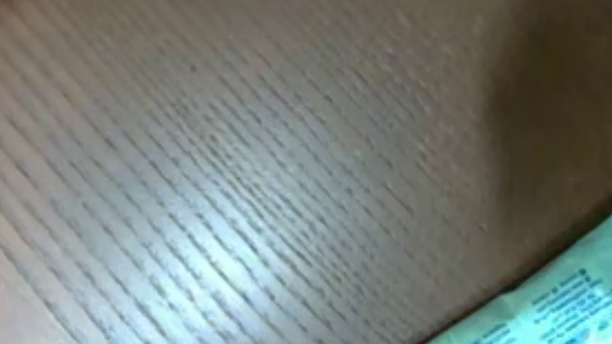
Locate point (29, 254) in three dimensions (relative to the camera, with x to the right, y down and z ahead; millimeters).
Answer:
(-81, 24, 236)

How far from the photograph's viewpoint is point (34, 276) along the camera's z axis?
9.33 inches

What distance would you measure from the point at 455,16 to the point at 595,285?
0.274 feet

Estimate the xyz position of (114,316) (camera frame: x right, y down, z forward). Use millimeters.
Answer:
(-56, 43, 233)

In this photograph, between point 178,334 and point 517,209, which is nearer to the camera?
point 517,209

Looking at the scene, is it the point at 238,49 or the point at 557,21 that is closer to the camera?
the point at 557,21

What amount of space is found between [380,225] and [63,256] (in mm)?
96

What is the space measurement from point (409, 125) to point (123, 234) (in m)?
0.092

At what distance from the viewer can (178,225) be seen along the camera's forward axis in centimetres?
22.5

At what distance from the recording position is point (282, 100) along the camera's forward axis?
213mm

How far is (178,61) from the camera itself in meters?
0.219

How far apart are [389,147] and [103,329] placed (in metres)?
0.104

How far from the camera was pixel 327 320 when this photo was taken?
0.717 feet

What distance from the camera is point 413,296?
21.1 cm

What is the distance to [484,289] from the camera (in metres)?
0.206

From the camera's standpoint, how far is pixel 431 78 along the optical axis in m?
0.203

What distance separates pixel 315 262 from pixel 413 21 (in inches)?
3.00

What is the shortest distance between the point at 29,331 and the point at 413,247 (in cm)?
12.1

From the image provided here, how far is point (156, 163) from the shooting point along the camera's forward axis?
8.82 inches

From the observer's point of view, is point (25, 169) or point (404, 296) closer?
point (404, 296)

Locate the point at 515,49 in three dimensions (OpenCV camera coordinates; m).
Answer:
(0.059, -0.035, 0.196)
